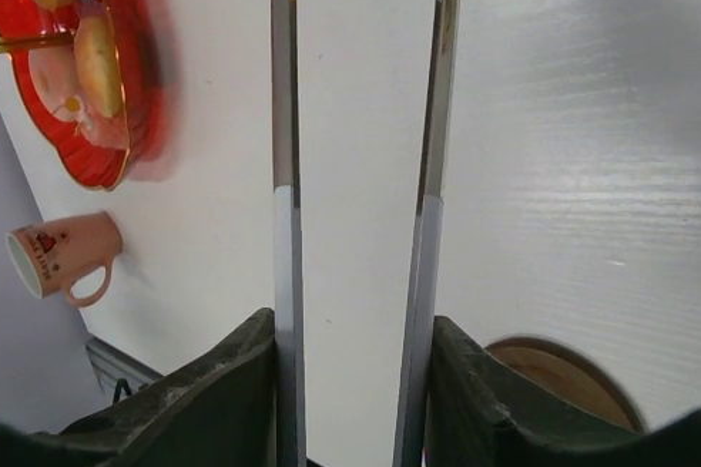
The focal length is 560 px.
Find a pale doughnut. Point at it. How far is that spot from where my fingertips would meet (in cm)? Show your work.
Where the fingertips would meet: pixel (353, 319), depth ≈ 14.9 cm
Pale doughnut: pixel (96, 47), depth ≈ 34.3 cm
Ahead = object depth − fingertip depth = 34.3 − 14.9 = 19.4 cm
Right of the fingertips ≈ -16.2 cm
Down from the fingertips ≈ -14.3 cm
Distance = √(ahead² + right² + down²) = √(19.4² + (-16.2)² + (-14.3)²) = 29.0 cm
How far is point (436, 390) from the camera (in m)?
0.112
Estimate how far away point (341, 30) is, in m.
0.260
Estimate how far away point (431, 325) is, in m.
0.125
